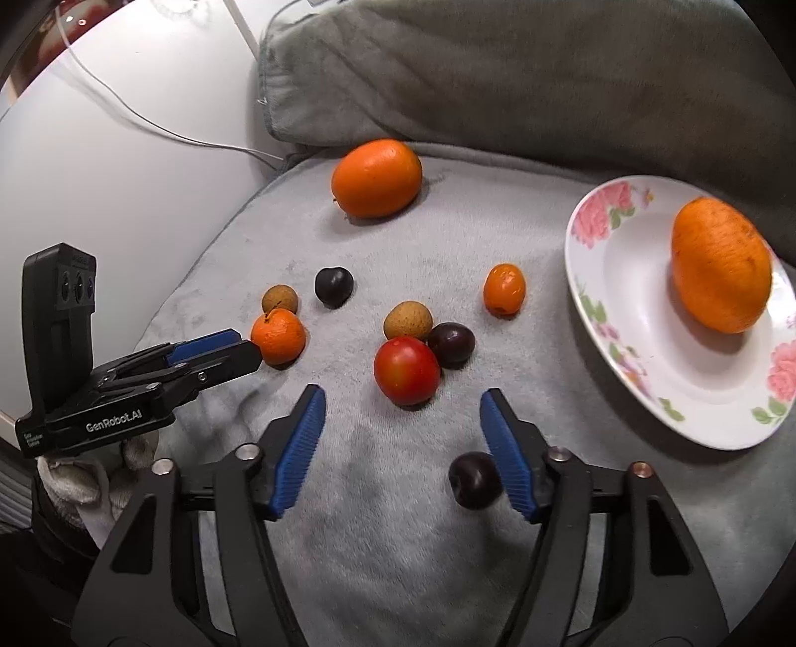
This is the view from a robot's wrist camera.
<question>Which way along the image's horizontal axis does the floral plate at pixel x=650, y=340 need to go to meet the red tomato at pixel x=404, y=365? Reply with left or right.</question>
<answer>left</answer>
<question>Pick the floral plate at pixel x=650, y=340 as your reference: is the dark cherry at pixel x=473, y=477 to the left or to the right in the frame?</question>
<answer>left</answer>
<question>Is the red tomato at pixel x=404, y=365 more than 0.01 metres wide from edge to edge?</question>
<answer>yes</answer>
<question>Down or up in the picture: which way must the dark cherry go to end up at the floral plate at pixel x=650, y=340?</question>
<answer>up</answer>
<question>If the robot picked up the dark cherry, which way would it have to carry it in the image to reach the red tomato at pixel x=404, y=365, down or up?</question>
<answer>up</answer>
